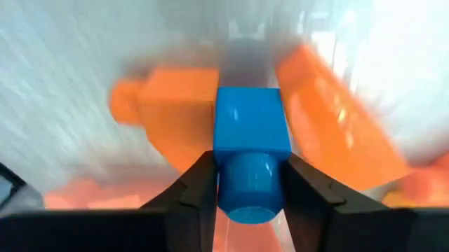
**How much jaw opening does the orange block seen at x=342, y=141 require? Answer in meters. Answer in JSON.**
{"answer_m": 0.037}

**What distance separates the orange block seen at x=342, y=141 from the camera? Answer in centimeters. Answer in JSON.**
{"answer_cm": 12.0}

